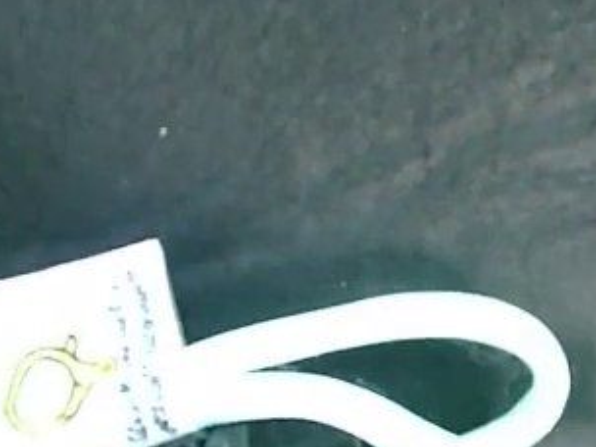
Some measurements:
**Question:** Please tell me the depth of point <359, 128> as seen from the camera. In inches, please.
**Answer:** 6 inches.

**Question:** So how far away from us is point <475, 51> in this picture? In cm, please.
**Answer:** 16 centimetres.

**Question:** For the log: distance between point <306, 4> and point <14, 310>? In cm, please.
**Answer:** 7 centimetres.

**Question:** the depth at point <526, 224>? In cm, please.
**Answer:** 16 centimetres.

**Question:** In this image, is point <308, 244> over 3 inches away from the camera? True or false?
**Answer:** True.

